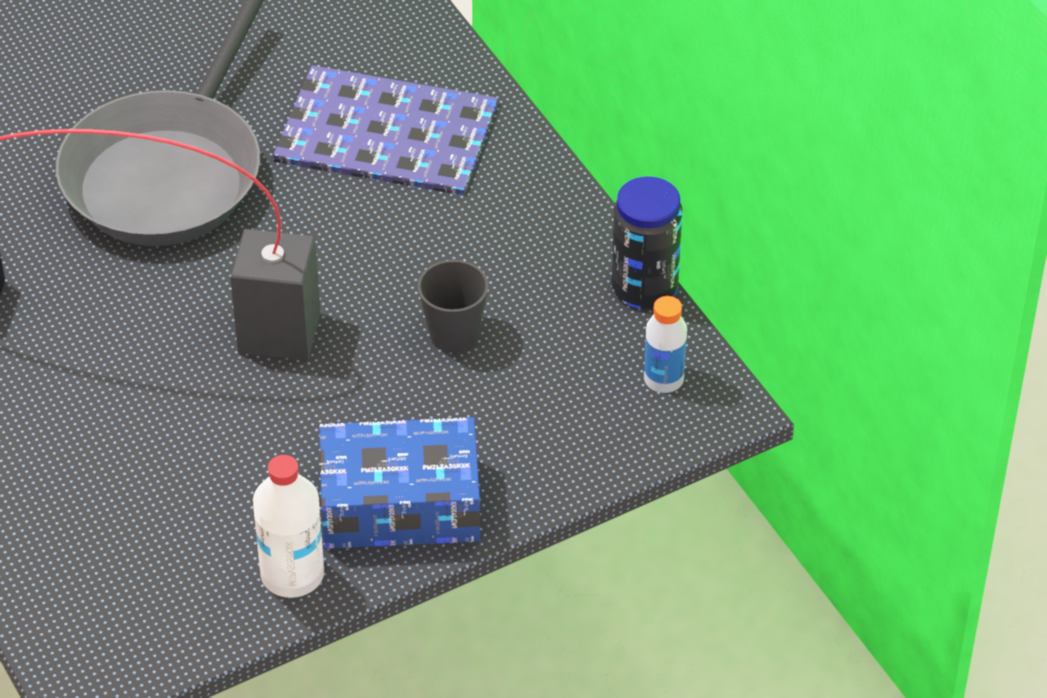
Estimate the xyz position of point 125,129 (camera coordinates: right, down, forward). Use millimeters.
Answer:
(-479, -264, 3714)

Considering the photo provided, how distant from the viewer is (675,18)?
403.5cm

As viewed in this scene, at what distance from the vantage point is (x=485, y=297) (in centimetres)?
344.3

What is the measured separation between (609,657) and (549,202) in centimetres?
83.9

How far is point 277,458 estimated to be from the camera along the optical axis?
10.370 ft

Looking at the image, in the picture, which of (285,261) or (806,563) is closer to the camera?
(285,261)

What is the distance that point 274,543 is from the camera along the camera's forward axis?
3.197 meters

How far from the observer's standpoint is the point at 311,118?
3729 millimetres

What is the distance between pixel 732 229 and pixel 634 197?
690mm

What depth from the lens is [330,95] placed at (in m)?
3.757

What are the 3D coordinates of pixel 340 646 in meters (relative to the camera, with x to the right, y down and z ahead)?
(-0.251, 0.410, 4.246)

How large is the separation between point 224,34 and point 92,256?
402 millimetres

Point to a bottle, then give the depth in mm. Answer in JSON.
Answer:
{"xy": [288, 530], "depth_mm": 3179}

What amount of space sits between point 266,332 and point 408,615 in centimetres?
92.1

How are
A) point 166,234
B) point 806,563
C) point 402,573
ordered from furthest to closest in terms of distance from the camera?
1. point 806,563
2. point 166,234
3. point 402,573

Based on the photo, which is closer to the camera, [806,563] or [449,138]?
[449,138]

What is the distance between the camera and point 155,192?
11.996 ft

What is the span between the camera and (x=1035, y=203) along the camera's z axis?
3372 millimetres

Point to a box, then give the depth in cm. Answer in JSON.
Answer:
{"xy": [399, 483], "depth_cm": 327.4}
